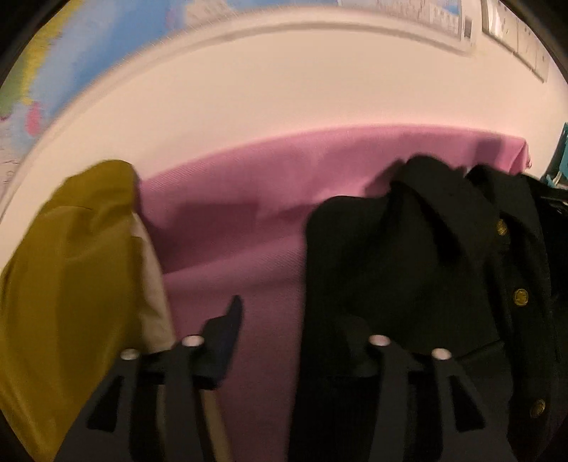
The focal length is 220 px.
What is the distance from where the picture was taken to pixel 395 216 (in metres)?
0.174

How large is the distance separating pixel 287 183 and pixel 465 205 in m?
0.194

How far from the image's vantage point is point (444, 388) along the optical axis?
44 millimetres

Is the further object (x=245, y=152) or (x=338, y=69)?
(x=245, y=152)

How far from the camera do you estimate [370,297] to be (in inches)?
5.79

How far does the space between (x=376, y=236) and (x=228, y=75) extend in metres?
0.190

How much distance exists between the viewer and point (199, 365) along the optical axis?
0.063m

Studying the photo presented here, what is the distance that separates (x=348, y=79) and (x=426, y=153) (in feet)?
0.473

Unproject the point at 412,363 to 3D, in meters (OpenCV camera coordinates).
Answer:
(0.047, 0.044, 0.061)

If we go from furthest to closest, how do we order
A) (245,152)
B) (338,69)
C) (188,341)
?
(245,152), (338,69), (188,341)

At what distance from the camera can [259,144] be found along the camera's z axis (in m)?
0.210

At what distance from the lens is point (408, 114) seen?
19.4 cm

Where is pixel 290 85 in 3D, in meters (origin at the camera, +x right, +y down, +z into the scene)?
(0.006, -0.144, 0.162)

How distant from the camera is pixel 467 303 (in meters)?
0.125

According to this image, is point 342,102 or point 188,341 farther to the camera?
point 342,102

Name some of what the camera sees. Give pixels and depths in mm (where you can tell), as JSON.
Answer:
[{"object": "wall map", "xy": [53, 71]}, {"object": "mustard garment", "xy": [71, 284]}, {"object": "pink cloth", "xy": [249, 199]}, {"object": "black coat", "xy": [408, 270], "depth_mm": 148}]

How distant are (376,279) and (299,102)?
0.566ft

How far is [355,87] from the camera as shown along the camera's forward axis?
16.8cm
